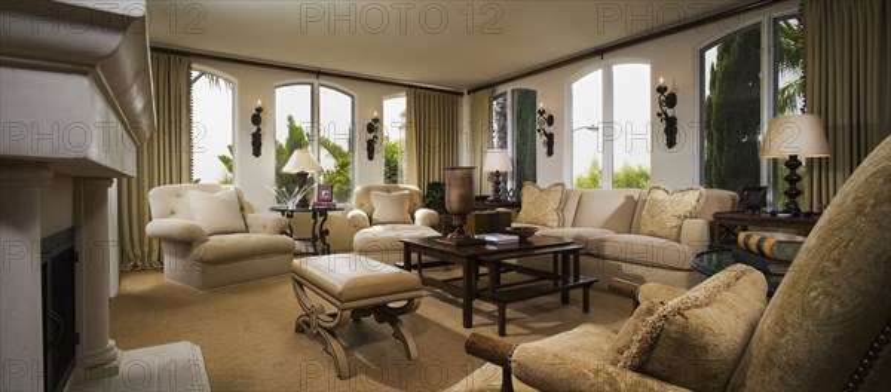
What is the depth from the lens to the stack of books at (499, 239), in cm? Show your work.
Edges: (474, 237), (518, 237)
True size parallel to the image plane: about 31.7 cm
Apparent size = 518 - 474 = 44 px
Focal length: about 450 px
Depth = focal length * true size / apparent size = 450 * 31.7 / 44 = 324.2 cm
